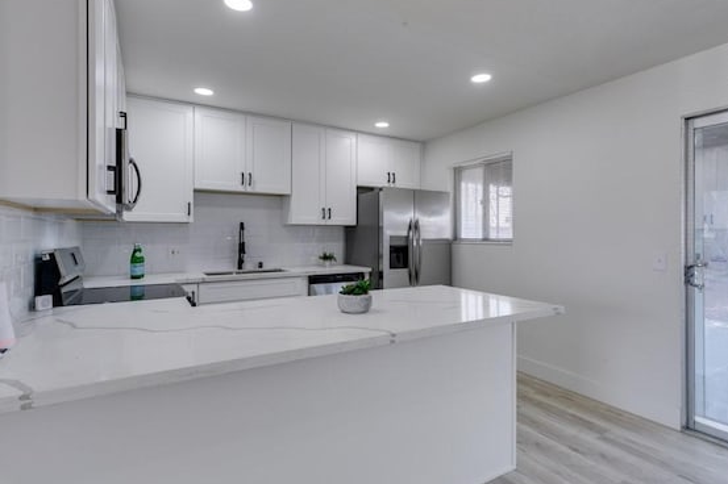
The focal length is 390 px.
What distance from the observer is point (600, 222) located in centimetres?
296

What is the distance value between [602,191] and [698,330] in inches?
44.2

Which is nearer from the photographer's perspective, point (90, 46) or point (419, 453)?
point (90, 46)

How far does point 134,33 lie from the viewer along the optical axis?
2.20 metres

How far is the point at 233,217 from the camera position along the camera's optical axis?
394 centimetres

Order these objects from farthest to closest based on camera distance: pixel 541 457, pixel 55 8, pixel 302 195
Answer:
pixel 302 195 → pixel 541 457 → pixel 55 8

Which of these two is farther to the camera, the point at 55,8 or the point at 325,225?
the point at 325,225

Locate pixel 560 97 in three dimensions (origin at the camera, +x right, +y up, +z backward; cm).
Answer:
(167, 123, -323)

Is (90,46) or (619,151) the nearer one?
(90,46)

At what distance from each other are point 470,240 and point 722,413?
93.4 inches

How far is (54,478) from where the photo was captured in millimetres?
1080

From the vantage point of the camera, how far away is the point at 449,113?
368 cm

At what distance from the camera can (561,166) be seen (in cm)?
325

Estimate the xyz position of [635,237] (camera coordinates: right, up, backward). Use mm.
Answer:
(1947, 36, -2744)

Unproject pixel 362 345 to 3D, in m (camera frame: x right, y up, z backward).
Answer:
(0.00, -0.34, -1.27)

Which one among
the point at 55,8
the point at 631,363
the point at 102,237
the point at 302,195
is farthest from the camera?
the point at 302,195

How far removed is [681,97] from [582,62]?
0.67 meters

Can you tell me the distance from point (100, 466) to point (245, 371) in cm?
45

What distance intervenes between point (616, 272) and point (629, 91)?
134 cm

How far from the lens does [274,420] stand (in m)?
1.41

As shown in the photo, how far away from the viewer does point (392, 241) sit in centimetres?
396

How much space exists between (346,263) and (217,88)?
2.30m

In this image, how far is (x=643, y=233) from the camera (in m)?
2.70
